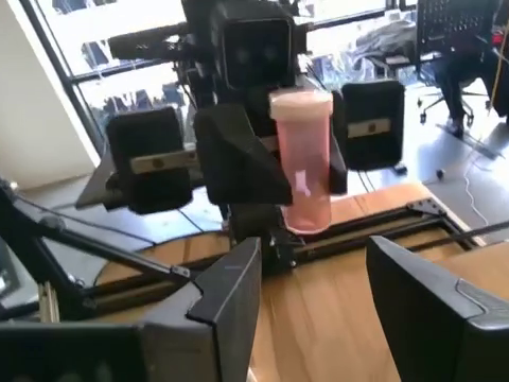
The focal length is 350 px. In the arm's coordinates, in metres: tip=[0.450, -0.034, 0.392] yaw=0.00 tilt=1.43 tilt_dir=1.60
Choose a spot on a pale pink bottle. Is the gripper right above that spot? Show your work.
Pale pink bottle: at (299, 106)
Going straight down, the gripper lands: below the picture
Gap right in the picture ~ -0.001 m
Gap up in the picture ~ 0.052 m
Picture right, in the arm's axes = (cos(yaw), sin(yaw)) = (cos(0.00), sin(0.00)) = (1.000, 0.000)
Picture up, in the arm's axes = (-sin(yaw), cos(yaw)) = (0.000, 1.000)
Move = gap right * picture right + gap up * picture up = -0.001 * (1.000, 0.000) + 0.052 * (0.000, 1.000) = (-0.001, 0.052) m
New position = tip + move = (0.450, -0.034) + (-0.001, 0.052) = (0.449, 0.018) m
Length of the move = sqrt((-0.001)**2 + 0.052**2) = 0.052 m
Lined up (within 0.02 m)? 0.052 >= 0.02, so no
